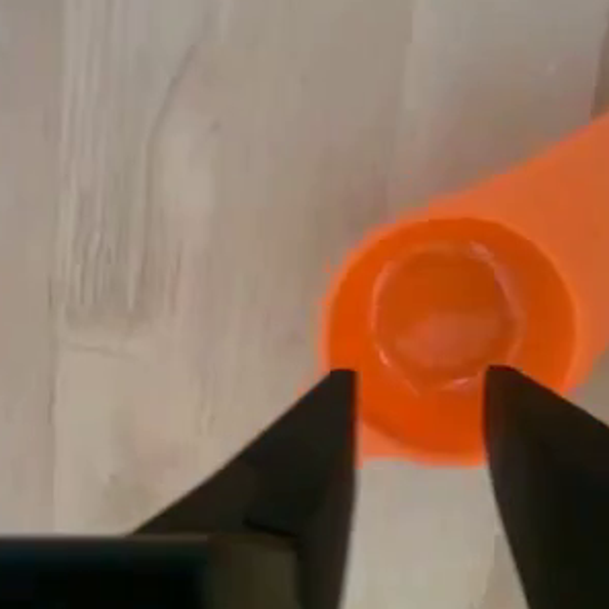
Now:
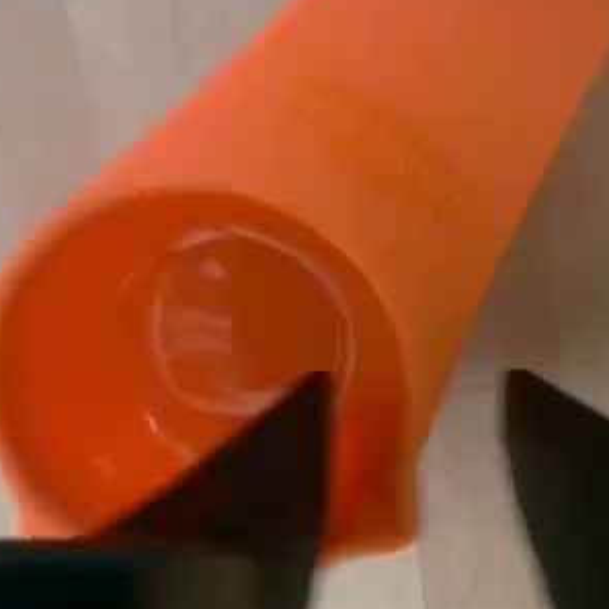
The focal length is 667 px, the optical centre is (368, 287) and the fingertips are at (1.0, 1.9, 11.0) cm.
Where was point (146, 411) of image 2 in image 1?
[378, 347]
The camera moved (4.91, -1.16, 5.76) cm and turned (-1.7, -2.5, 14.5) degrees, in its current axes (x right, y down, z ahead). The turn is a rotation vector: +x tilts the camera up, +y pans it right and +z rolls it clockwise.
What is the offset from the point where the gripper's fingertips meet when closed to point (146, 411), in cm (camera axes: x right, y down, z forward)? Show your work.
Same point in image 1: (378, 347)
Lens distortion: small
Without the rotation = (378, 347) rotated by (1.7, 2.5, -14.5) degrees = (419, 319)
Disparity in x = 419 - 146 = 273 px
Pixels from centre = 419 - 368 = 51 px
Depth = (focal length × move right - pixels from centre × move ahead) / disparity = (667 × 4.91 - 51 × 5.76) / 273 = (3274.97 - 293.76) / 273 = 2981.21 / 273 = 10.9 cm
Right of the camera = (x - centre x) × depth / focal length = (146 - 368) × 10.9 / 667 = -3.6 cm
Down from the camera = (y - centre y) × depth / focal length = (411 - 287) × 10.9 / 667 = 2.0 cm
Offset = (right, down, depth) - fingertips = (-3.6, 2.0, 10.9) - (1.0, 1.9, 11.0) = (-4.6, 0.1, -0.1) cm
If I closed now, would that point be between the fingertips? maybe
